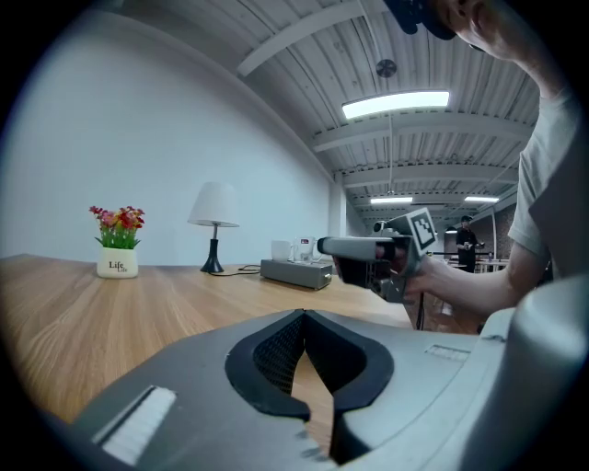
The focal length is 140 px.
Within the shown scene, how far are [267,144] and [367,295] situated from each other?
1897 millimetres

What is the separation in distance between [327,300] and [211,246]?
1.611ft

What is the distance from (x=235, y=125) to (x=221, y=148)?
1.176 feet

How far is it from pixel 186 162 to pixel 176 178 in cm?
16.5

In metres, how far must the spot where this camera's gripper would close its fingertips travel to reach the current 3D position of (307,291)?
0.29

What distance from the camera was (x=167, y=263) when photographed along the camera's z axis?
2.606ft

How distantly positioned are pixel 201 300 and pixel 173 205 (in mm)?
998

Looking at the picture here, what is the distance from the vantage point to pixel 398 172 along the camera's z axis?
2.65m

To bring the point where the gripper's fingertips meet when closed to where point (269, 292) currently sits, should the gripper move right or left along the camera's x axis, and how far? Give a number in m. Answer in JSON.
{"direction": "left", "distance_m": 0.078}

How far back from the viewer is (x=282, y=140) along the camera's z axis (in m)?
1.82

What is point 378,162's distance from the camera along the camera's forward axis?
2.73 meters

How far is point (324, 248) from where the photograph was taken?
0.19 metres

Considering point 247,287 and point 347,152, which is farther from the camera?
point 347,152

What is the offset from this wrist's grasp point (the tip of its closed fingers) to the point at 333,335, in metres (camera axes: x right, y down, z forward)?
(0.014, 0.004, -0.041)

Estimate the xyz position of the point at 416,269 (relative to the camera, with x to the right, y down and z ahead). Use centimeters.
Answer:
(17.8, 5.1, 16.4)

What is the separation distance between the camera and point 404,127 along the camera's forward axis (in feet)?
4.78

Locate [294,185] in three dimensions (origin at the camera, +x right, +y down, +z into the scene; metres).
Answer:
(-0.012, -0.770, 2.055)

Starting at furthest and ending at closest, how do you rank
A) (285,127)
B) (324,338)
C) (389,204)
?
(389,204) > (285,127) > (324,338)

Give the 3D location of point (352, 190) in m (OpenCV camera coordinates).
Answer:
(1.761, -1.401, 4.065)

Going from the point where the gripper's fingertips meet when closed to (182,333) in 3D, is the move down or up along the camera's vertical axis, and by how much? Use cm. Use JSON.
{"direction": "down", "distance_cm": 7.2}

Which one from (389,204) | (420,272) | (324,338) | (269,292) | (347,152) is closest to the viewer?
(324,338)

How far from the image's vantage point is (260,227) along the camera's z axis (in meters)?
1.54

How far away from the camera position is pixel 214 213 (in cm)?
47.0

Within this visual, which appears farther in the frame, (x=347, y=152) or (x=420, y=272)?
(x=347, y=152)

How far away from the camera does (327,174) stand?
2.89 meters

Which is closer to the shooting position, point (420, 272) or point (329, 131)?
point (420, 272)

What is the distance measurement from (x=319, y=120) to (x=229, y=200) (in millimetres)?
2457
